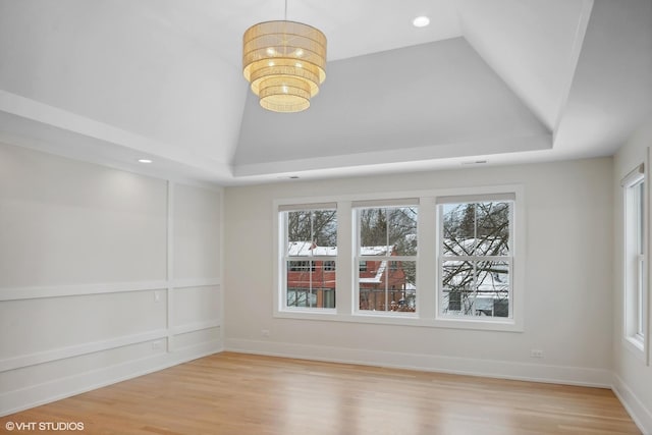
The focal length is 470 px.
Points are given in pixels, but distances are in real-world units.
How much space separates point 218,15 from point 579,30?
2917mm

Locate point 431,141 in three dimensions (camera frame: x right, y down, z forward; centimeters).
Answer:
(114, -83, 507)

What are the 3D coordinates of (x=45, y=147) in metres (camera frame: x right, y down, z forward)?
(-2.65, -0.66, 4.42)

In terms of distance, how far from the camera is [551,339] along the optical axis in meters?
5.07

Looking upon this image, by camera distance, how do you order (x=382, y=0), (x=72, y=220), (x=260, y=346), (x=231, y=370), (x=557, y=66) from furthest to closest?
(x=260, y=346), (x=231, y=370), (x=72, y=220), (x=382, y=0), (x=557, y=66)

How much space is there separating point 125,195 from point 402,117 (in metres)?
3.22

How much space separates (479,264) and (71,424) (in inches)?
173

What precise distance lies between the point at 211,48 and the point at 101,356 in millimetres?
3382

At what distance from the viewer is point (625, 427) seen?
12.2ft

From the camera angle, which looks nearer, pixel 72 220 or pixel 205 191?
pixel 72 220

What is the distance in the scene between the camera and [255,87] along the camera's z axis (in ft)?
10.9

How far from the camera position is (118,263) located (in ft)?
17.0

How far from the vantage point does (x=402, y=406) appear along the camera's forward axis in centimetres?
423

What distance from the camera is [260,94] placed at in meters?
3.32

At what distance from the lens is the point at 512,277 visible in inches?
209

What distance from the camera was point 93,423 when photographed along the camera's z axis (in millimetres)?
3816

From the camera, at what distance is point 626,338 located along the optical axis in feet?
14.0

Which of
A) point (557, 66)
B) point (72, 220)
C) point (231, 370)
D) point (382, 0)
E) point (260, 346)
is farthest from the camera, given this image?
point (260, 346)

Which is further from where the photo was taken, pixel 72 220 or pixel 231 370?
pixel 231 370

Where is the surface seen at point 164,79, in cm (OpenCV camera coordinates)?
(-155, -132, 449)

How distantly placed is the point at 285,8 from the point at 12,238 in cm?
312

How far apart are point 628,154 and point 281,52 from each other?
3.30m

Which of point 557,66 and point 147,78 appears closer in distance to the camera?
point 557,66
